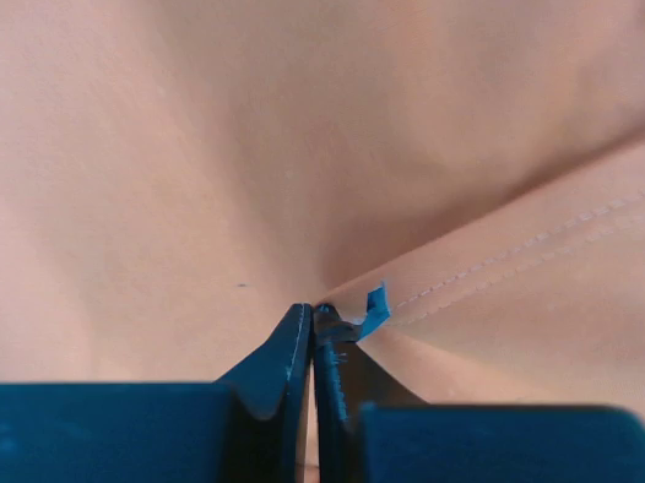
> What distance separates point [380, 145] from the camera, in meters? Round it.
0.14 m
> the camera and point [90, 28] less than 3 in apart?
no
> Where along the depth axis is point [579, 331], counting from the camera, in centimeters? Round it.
14 cm
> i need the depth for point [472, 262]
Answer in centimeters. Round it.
14 cm
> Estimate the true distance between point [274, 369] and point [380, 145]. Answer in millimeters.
75 mm
